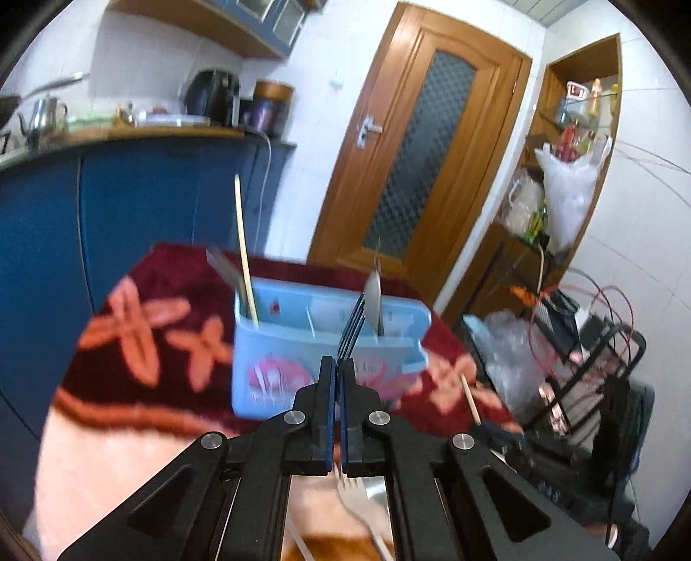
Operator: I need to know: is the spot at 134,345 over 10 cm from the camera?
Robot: yes
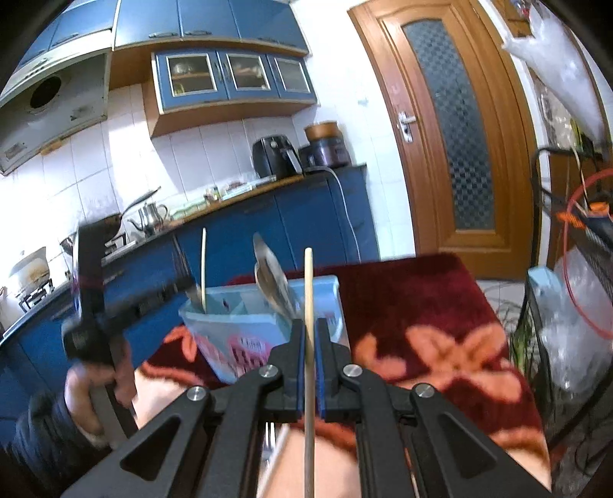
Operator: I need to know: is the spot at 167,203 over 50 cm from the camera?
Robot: yes
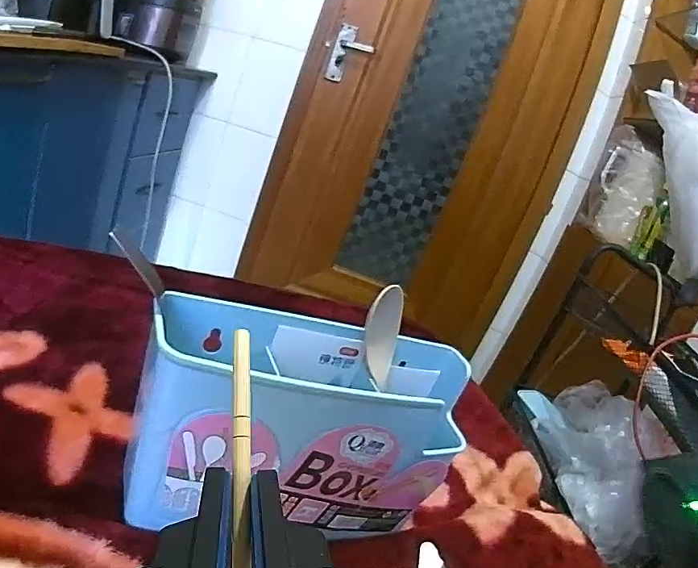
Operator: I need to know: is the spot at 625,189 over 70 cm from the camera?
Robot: yes
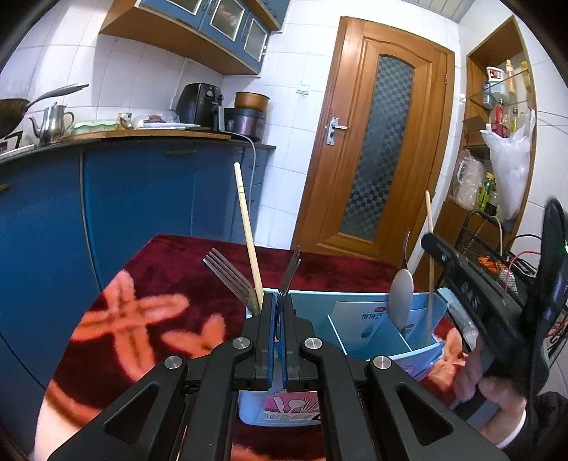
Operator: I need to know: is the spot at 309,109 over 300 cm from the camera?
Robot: no
